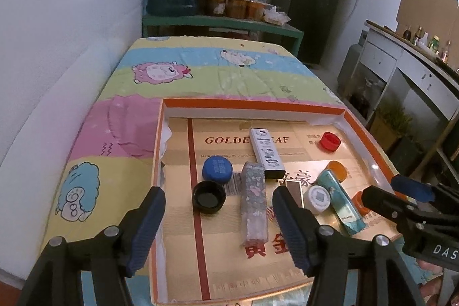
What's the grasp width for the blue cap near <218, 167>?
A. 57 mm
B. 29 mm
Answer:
B.
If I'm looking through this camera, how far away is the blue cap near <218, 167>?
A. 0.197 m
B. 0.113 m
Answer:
A.
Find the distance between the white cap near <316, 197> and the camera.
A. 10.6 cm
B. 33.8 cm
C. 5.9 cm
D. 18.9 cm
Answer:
D.
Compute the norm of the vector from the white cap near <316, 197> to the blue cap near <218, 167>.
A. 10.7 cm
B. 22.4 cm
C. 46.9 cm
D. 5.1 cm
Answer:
A.
